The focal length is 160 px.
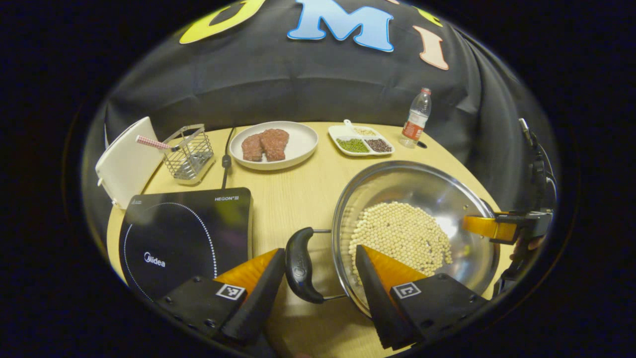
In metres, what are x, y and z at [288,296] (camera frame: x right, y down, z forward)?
(-0.034, 0.158, 0.141)

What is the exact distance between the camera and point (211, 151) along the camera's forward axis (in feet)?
1.019

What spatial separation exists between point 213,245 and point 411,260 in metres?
0.254

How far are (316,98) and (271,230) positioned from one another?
46.2 cm

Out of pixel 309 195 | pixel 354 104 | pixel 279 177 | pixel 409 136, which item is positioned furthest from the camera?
pixel 354 104

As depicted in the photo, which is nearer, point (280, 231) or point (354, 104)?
point (280, 231)

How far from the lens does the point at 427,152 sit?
1.403 ft

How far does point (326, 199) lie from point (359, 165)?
0.445ft

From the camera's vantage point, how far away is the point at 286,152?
0.360 meters

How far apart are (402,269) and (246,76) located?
0.577m

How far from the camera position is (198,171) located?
0.861 ft

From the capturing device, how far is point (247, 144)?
0.358 metres

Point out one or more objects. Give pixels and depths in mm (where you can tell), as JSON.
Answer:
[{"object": "white board", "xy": [124, 161]}, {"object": "wire basket", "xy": [190, 153]}, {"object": "cooktop", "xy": [186, 236]}, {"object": "bottle", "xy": [416, 119], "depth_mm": 366}, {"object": "pot", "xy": [415, 233], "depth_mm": 201}]

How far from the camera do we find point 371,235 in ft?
0.654

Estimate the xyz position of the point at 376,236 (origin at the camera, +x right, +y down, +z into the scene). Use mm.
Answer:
(83, 88, 199)

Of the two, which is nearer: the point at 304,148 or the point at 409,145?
the point at 304,148

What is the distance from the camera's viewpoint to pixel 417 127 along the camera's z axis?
379 mm

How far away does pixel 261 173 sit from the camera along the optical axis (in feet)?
1.013
